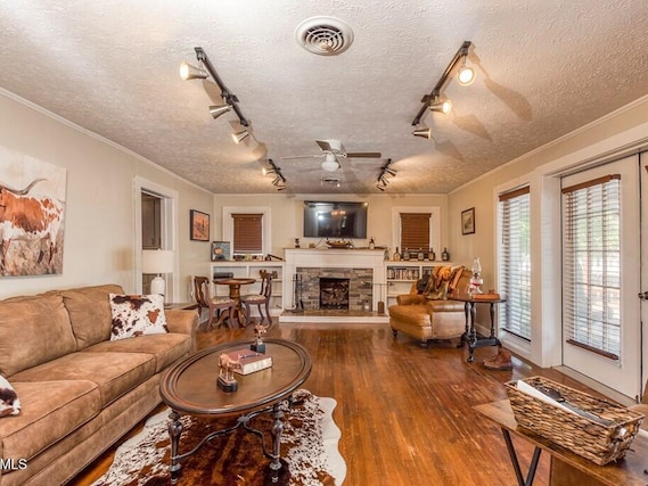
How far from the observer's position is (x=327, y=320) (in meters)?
5.96

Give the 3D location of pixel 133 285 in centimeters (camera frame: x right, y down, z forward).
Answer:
(-231, 51, 399)

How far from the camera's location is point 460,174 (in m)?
4.91

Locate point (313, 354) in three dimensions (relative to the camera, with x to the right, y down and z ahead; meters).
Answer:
(-0.12, 1.38, 4.04)

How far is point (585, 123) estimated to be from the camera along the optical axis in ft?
9.62

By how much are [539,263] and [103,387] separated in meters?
4.09

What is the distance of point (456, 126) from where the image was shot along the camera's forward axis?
3.05 metres

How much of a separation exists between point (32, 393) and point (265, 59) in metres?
2.25

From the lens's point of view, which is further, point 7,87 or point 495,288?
point 495,288

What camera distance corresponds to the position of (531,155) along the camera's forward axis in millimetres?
3778

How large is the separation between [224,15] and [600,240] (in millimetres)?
3576

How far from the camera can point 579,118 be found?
284cm

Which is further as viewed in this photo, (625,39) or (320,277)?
(320,277)

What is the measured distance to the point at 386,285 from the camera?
6460 millimetres

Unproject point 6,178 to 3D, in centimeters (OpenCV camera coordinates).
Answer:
(-236, -48, 246)

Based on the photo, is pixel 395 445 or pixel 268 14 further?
pixel 395 445

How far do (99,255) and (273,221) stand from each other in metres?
3.59

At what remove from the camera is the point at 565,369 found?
11.3ft

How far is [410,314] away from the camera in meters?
4.48

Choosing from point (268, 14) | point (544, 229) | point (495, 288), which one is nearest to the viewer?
point (268, 14)

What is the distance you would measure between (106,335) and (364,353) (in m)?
2.77

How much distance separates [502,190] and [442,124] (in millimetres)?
1900

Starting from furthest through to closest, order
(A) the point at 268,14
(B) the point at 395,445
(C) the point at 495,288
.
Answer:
(C) the point at 495,288 > (B) the point at 395,445 > (A) the point at 268,14
